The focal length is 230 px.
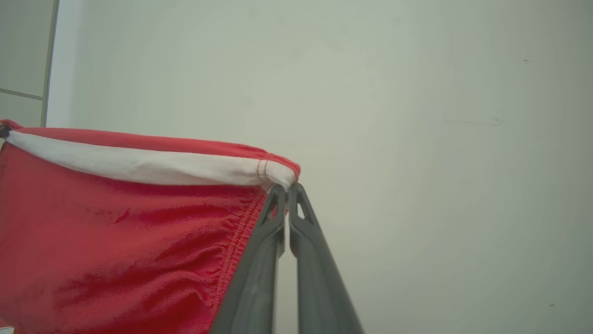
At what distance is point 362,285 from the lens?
0.480 m

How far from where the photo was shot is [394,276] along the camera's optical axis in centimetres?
46.8

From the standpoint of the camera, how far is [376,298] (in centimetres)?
47.4

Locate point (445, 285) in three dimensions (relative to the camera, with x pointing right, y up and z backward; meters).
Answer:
(0.302, -0.205, -0.452)

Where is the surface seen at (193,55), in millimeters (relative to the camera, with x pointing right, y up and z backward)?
(-254, 313, -543)

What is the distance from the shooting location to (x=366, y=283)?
0.478m

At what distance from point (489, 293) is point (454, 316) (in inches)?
3.32

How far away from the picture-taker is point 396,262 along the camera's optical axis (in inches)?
18.43

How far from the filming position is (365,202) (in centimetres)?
48.1

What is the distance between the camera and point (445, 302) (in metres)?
0.451

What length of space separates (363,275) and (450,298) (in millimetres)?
177

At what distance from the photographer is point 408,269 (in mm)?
464

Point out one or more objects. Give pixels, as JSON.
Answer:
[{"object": "shorts", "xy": [116, 232]}]
